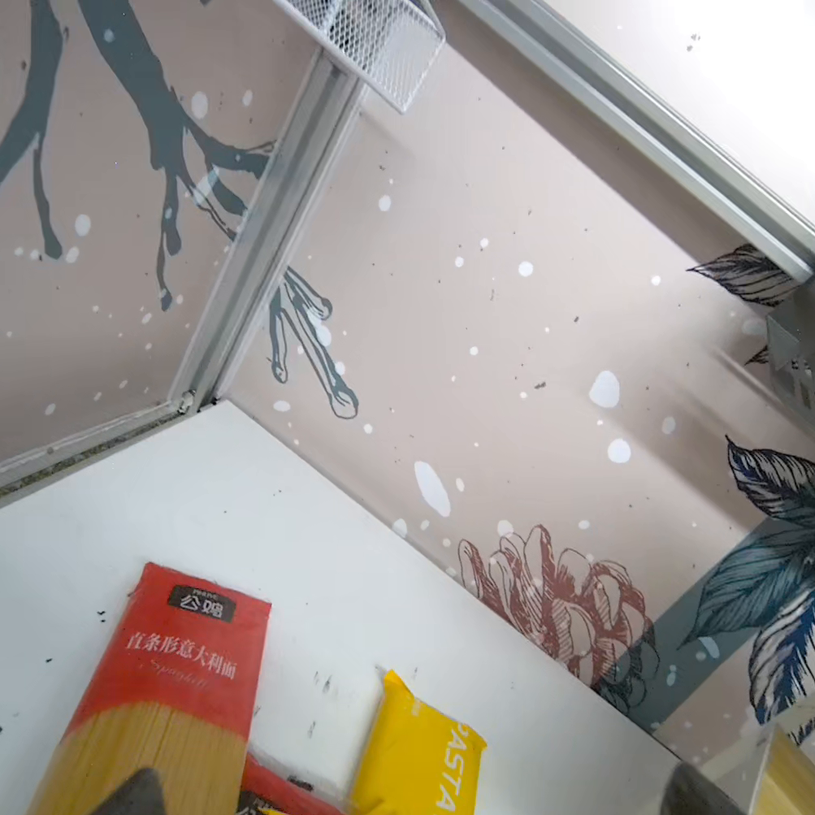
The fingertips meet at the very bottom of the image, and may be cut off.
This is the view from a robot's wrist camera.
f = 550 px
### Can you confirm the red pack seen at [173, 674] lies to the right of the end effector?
no

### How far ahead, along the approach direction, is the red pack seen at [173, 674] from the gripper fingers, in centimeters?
16.2 centimeters

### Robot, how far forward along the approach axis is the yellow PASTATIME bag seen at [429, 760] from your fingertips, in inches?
7.4 inches

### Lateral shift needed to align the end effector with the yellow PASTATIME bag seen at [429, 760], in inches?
right by 0.6 inches

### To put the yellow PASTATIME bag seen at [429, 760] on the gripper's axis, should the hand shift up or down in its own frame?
down

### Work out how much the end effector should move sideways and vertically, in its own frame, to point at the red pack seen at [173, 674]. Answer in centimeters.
left by 12.7 centimeters, then down by 13.7 centimeters

